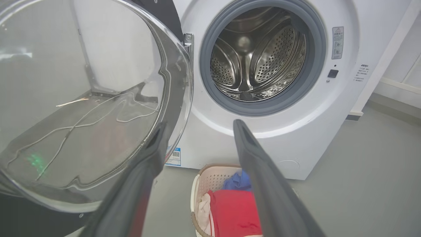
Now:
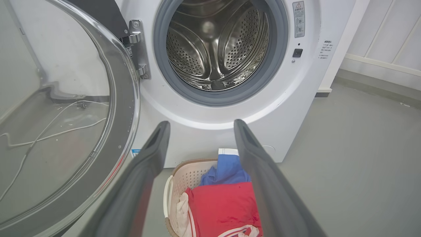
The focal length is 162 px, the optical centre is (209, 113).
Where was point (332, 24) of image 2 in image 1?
[369, 50]
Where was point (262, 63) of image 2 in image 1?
[295, 80]
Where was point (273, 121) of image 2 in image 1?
[301, 137]
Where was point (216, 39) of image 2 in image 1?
[250, 53]
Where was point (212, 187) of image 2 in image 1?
[234, 192]
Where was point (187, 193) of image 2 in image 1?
[209, 194]
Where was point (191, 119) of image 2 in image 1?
[222, 125]
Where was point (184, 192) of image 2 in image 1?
[206, 193]
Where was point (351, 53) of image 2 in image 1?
[387, 77]
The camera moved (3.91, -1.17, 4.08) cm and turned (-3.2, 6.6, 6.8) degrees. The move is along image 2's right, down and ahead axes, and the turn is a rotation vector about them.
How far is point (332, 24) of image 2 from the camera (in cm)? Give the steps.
In image 1: (369, 50)
Lens distortion: too large to triangulate
Estimated depth ≈ 37.6 cm
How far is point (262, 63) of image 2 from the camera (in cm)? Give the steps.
In image 1: (295, 80)
Lens distortion: small
Corrected for the turn = (295, 80) rotated by (3.2, -6.6, -6.8) degrees = (269, 64)
Shift in x = 269 - 262 = 7 px, too small to triangulate
Estimated depth ≈ 46.9 cm
